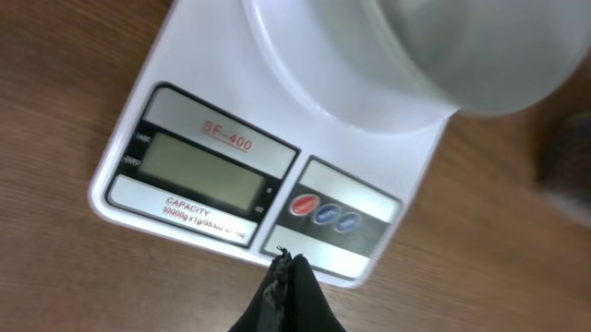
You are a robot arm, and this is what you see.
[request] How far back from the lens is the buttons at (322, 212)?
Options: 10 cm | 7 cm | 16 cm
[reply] 16 cm
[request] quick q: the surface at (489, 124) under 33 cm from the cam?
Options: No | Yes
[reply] Yes
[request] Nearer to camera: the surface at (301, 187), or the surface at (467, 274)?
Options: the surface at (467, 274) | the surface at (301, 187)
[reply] the surface at (301, 187)
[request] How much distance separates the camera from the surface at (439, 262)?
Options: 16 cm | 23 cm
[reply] 23 cm
